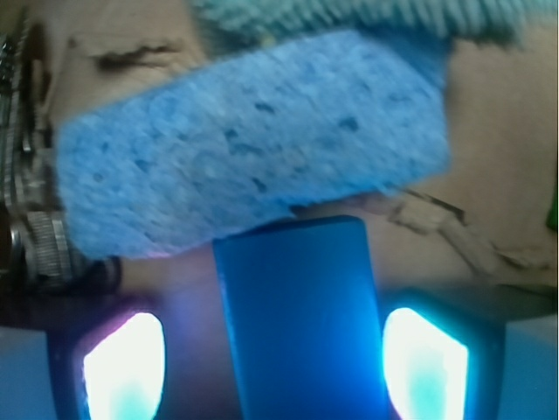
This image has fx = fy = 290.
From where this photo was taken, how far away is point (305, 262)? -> 64 mm
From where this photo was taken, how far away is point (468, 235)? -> 74 mm
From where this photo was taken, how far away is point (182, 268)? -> 71 mm
